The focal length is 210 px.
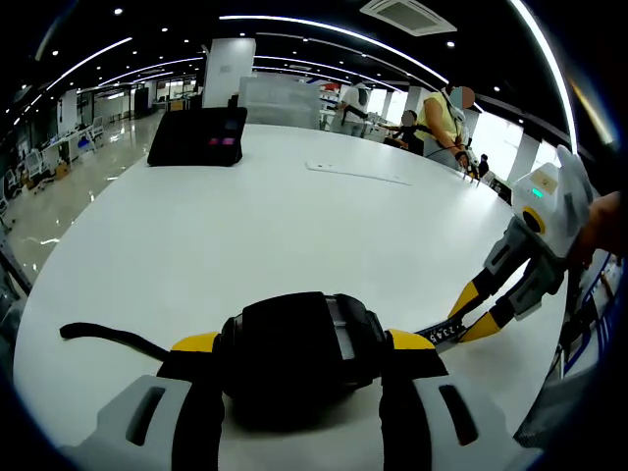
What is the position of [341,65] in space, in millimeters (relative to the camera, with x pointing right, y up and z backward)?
(1072, 5584, -4884)

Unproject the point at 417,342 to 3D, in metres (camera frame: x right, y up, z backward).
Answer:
(0.053, -0.051, -0.082)

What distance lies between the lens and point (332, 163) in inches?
20.90

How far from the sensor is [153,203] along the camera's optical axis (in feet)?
0.844

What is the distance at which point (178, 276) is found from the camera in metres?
0.174

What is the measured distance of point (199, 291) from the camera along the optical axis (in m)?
0.168

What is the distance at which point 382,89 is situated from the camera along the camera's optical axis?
5411mm

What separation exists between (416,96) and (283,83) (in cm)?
639.8

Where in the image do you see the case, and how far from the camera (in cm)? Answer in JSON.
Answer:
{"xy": [299, 343], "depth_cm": 7.2}

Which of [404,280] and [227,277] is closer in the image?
[227,277]

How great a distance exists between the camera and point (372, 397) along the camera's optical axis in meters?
0.122

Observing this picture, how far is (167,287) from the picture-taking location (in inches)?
6.30

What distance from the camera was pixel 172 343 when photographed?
122mm

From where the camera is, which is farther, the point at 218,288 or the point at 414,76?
the point at 414,76

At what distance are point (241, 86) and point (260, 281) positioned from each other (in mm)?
1102

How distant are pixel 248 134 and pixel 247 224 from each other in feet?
1.896

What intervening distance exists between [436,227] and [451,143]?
121.2 cm

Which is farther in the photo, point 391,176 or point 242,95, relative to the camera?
point 242,95
